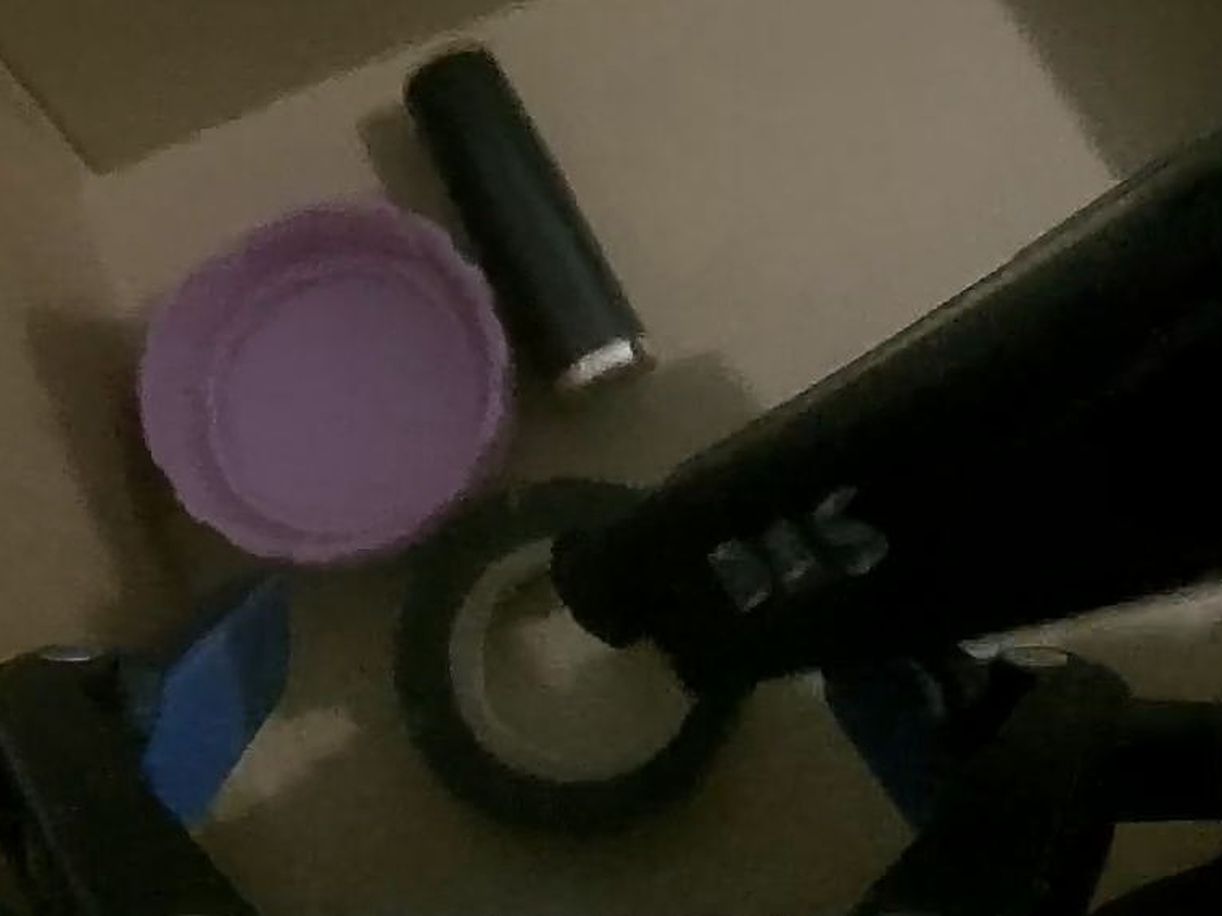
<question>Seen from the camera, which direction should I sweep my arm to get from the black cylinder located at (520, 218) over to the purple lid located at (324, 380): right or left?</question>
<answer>left</answer>
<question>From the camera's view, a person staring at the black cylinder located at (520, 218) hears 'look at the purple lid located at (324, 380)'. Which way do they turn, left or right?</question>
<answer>left</answer>
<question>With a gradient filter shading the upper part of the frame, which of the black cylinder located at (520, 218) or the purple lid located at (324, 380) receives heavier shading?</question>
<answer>the black cylinder</answer>
